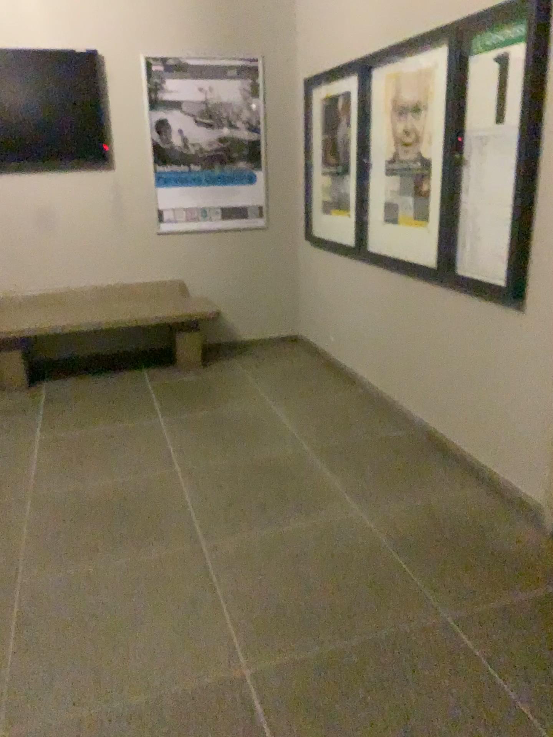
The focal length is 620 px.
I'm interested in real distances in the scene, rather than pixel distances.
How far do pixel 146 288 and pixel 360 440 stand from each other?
7.38 ft

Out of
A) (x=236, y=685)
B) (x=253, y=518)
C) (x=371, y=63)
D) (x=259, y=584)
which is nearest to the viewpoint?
(x=236, y=685)

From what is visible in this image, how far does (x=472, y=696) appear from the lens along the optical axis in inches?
67.4

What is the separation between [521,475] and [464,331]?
72 cm

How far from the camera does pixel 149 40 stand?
14.2ft

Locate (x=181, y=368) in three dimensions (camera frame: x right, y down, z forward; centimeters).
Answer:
(-68, 6, 447)

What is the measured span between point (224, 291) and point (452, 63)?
8.45ft

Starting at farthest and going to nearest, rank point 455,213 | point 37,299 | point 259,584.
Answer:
point 37,299, point 455,213, point 259,584

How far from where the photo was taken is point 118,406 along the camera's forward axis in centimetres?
388

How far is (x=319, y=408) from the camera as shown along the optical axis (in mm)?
3738

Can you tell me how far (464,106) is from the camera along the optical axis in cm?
272

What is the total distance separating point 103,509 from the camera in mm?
2719

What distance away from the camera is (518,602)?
2.09 meters

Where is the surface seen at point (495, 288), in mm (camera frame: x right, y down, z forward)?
(945, -311, 2654)

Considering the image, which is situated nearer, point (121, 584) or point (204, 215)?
point (121, 584)

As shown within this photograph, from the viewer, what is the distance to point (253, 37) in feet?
14.9

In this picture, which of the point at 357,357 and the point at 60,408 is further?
the point at 357,357

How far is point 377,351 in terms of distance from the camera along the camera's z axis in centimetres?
385

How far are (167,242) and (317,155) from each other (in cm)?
129

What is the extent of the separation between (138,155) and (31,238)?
0.97 metres

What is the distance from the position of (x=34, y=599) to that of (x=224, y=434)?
145 cm

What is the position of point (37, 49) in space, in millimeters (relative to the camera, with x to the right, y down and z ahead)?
(-1582, -2073, 4113)

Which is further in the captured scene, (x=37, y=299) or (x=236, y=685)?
(x=37, y=299)
